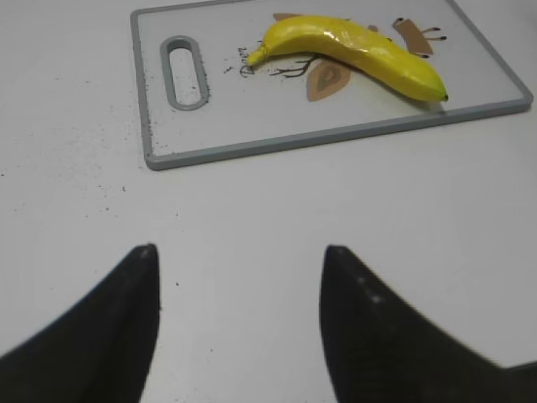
1. In the direction the gripper is pointing, how far off is the board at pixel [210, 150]? Measure in centimetres. Use a full sentence.
Ignoring sideways offset, the board is ahead of the fingertips along the tool axis by 29.2 cm.
2. In the direction the gripper is pointing, how far off is the banana? Measure in centimetres. Use a full sentence.
The approach depth from the fingertips to the banana is about 36.5 cm.
3. what correction lines the end effector up with the banana? horizontal and vertical
Measure in centimetres. Use a full sentence.
Aiming the tool tip at the banana without moving forward requires 11.0 cm to the right and 1.0 cm up.
